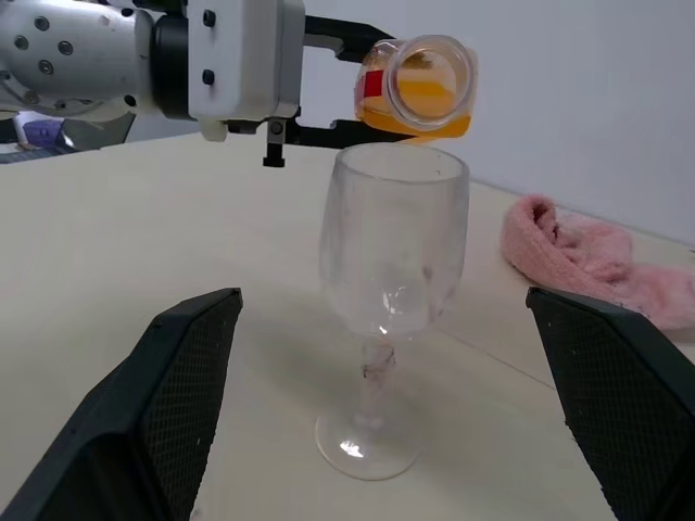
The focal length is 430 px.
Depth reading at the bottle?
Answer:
Somewhere near 18.5 centimetres.
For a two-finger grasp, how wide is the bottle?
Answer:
Just about 5.5 centimetres.
